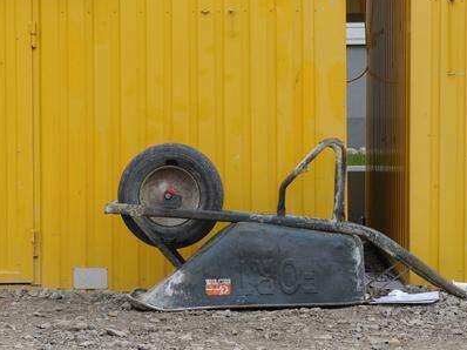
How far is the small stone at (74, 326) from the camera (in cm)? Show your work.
Opposite edges: (55, 324), (88, 327)
True span ≈ 17.4 cm
Span in the image = √((88 - 55)² + (327 - 324)²) = 33 px
Focal length ≈ 1210 px
Depth = focal length × true span / span in the image = 1210 × 17.4 / 33 = 638.0 cm
